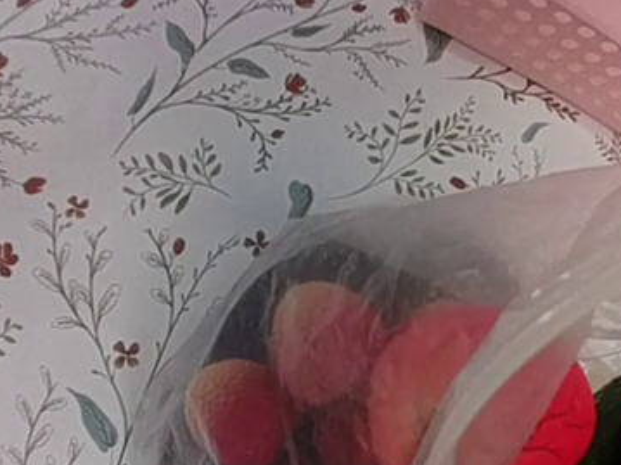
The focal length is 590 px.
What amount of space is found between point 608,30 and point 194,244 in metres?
0.23

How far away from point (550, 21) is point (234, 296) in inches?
8.20

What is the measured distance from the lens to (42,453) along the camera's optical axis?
25.4 centimetres

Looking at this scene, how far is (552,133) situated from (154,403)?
0.27 meters

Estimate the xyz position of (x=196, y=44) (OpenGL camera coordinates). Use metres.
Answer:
(-0.062, 0.101, -0.303)

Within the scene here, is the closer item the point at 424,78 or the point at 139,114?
the point at 139,114

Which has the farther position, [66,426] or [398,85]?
[398,85]

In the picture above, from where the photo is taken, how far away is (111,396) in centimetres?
26.5

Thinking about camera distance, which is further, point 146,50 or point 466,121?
point 466,121

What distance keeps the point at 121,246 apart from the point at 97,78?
0.09m

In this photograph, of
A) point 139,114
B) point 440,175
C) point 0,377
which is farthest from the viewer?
point 440,175

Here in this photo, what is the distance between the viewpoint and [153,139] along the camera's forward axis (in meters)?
0.29

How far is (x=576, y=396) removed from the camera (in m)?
0.14

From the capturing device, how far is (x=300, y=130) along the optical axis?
0.994 ft

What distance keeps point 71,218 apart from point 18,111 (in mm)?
67

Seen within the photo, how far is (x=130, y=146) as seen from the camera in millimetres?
288

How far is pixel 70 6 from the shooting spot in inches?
11.65

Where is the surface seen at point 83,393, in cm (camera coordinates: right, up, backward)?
(-11.0, -7.4, -26.3)

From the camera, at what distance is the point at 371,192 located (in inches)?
11.93

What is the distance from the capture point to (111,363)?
26.8cm

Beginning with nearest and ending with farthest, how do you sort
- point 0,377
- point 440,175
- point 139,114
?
point 0,377
point 139,114
point 440,175

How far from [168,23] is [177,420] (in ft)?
0.67

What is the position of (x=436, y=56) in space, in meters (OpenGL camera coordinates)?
(0.070, 0.103, -0.325)
